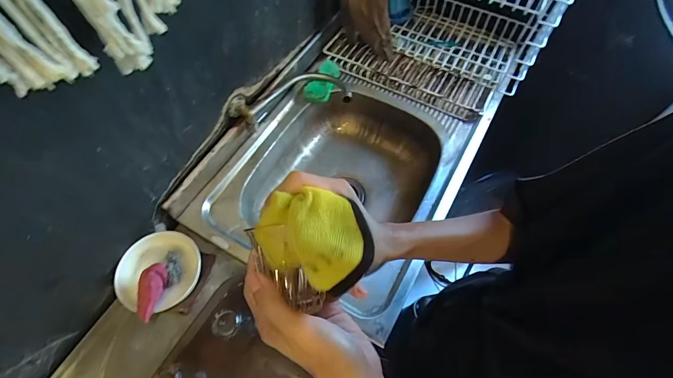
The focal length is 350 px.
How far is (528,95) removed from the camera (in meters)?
0.871

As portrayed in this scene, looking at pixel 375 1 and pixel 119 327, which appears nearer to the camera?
pixel 119 327

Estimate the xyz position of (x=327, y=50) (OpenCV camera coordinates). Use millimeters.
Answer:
(-24, -384, 957)

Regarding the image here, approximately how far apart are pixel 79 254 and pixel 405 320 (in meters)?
0.564

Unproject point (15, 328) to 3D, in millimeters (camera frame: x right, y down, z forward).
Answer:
(-493, 214, 531)

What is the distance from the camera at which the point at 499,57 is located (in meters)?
0.951

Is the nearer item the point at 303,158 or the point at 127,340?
the point at 127,340

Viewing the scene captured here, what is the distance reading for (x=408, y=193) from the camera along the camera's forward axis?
2.898 ft

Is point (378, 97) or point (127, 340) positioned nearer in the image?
point (127, 340)

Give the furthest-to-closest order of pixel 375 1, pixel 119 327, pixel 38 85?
pixel 375 1 > pixel 119 327 > pixel 38 85

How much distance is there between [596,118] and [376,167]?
600 mm

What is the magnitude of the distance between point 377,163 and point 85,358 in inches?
31.01

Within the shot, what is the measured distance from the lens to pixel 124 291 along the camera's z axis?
62.9cm

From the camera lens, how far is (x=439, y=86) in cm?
90.4

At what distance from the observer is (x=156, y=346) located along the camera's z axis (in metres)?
0.631

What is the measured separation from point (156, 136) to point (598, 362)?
2.133 feet

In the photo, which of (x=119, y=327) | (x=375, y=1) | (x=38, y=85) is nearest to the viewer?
(x=38, y=85)

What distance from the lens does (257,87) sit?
0.801 metres

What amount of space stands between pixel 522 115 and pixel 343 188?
82.1cm

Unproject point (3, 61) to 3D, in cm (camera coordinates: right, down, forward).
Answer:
(-30.8, -11.8, 31.9)

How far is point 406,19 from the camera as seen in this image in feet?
3.337

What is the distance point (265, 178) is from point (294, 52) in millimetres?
322

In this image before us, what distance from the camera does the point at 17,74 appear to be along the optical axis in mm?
332
